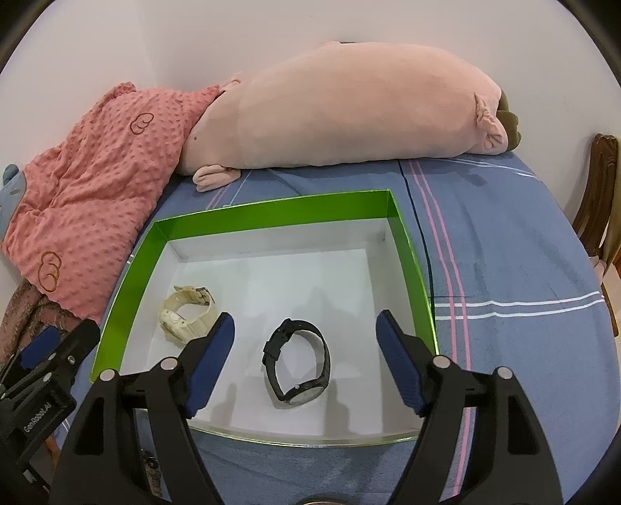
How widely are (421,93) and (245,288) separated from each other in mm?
366

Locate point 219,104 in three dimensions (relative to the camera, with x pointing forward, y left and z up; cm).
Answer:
(37.8, 16.9, 29.0)

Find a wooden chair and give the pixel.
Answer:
(602,202)

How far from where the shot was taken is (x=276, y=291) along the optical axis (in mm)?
246

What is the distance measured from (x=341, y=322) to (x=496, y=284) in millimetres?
180

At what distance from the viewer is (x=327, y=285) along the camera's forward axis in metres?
0.24

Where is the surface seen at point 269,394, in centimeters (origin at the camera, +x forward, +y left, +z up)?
(17.8, 3.2, -12.0)

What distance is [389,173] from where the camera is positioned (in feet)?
1.18

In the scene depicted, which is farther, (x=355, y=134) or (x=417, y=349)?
(x=355, y=134)

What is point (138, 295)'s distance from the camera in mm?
213

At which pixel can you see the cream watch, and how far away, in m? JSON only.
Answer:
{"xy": [186, 313], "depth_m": 0.244}

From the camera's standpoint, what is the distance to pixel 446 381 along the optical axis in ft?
0.20

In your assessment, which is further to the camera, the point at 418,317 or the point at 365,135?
the point at 365,135

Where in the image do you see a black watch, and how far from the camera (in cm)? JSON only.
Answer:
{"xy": [299, 365], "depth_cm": 19.2}

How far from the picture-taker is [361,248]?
263 mm

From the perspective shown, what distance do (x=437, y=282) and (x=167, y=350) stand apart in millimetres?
297

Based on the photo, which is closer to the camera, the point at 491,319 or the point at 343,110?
the point at 491,319

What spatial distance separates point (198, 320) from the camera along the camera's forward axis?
0.662 feet

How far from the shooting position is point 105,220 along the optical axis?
0.29m

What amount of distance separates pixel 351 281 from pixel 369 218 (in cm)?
6.8
